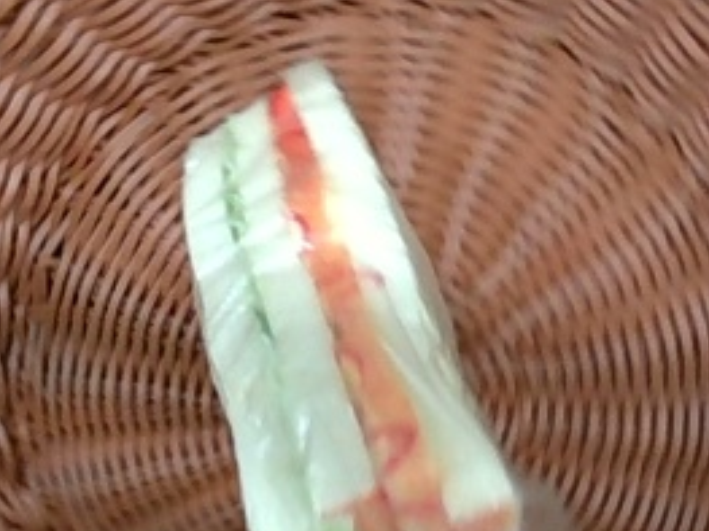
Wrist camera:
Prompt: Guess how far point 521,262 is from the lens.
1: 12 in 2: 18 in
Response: 1: 12 in

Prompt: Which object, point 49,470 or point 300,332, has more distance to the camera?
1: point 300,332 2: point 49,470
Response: 2: point 49,470

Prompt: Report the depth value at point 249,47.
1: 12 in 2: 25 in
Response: 1: 12 in

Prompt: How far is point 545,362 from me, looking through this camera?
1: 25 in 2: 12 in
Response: 2: 12 in

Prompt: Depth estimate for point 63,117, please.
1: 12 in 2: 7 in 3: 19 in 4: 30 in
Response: 1: 12 in

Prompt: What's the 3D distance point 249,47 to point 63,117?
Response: 2 in

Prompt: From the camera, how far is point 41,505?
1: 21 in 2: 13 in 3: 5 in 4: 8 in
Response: 2: 13 in

